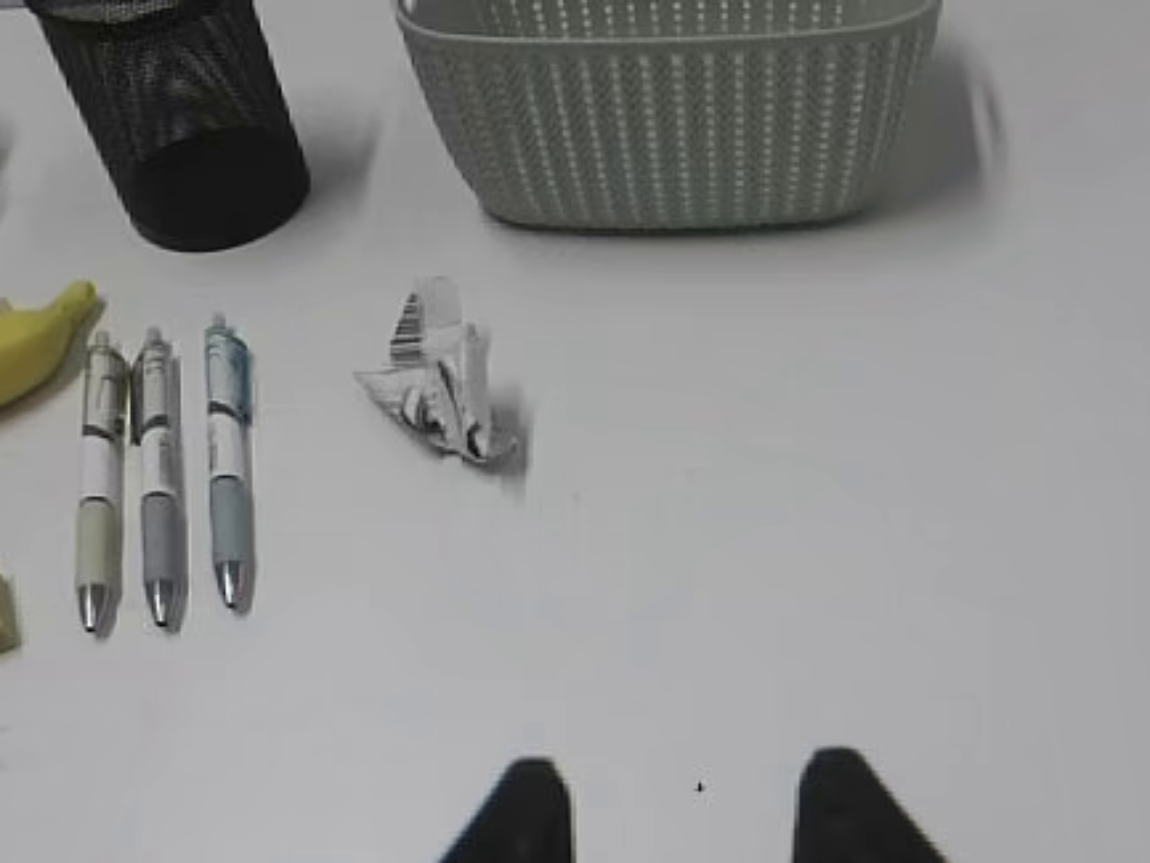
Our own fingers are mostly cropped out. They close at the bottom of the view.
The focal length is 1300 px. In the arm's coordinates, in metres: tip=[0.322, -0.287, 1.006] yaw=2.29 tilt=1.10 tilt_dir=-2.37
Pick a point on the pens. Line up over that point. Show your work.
Pens: at (163, 479)
Where the gripper would land: below the image
Gap right in the image ≈ -0.195 m
Gap up in the image ≈ 0.261 m
Image right, in the arm's axes = (cos(yaw), sin(yaw)) = (cos(2.29), sin(2.29)) = (-0.659, 0.752)
Image up, in the arm's axes = (-sin(yaw), cos(yaw)) = (-0.752, -0.659)
Move = gap right · image right + gap up · image up = -0.195 · (-0.659, 0.752) + 0.261 · (-0.752, -0.659) = (-0.068, -0.319) m
New position = tip + move = (0.322, -0.287) + (-0.068, -0.319) = (0.254, -0.606) m
Distance to move = √((-0.068)² + (-0.319)²) = 0.326 m
Lined up to begin with (within 0.02 m)? 0.326 ≥ 0.02, so no
